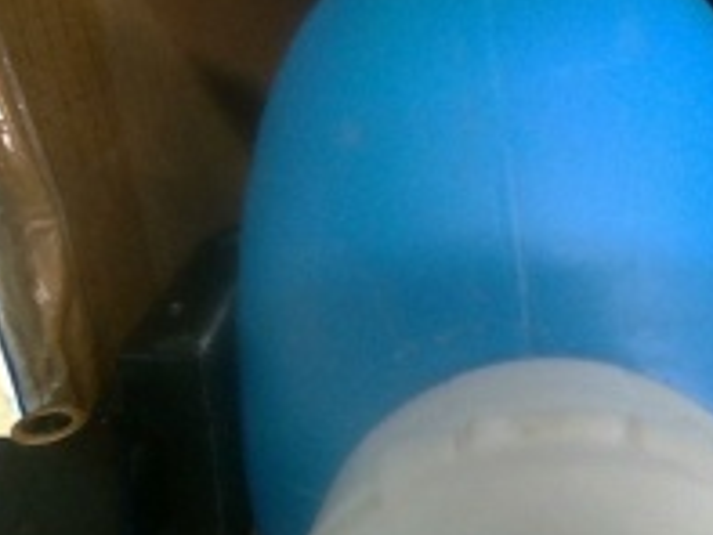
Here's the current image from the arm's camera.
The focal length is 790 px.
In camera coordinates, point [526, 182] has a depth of 6.6 centimeters.
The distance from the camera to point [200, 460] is 7.5 centimeters.
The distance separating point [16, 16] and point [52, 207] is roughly 1.8 centimeters.
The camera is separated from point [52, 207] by 7.8 centimeters.
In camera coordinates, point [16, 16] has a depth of 7.5 centimeters.
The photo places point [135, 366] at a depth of 7.2 centimeters.
